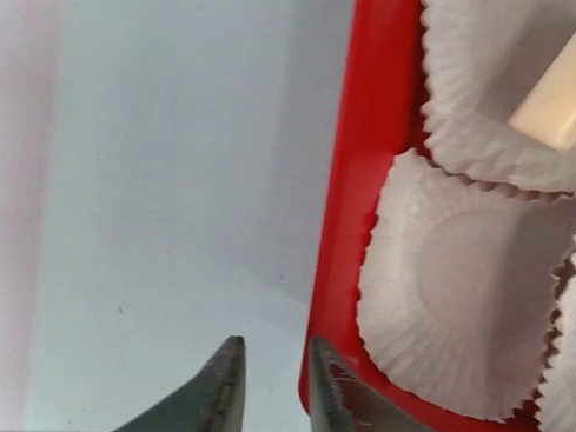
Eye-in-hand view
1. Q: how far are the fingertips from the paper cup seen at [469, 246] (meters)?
About 0.079 meters.
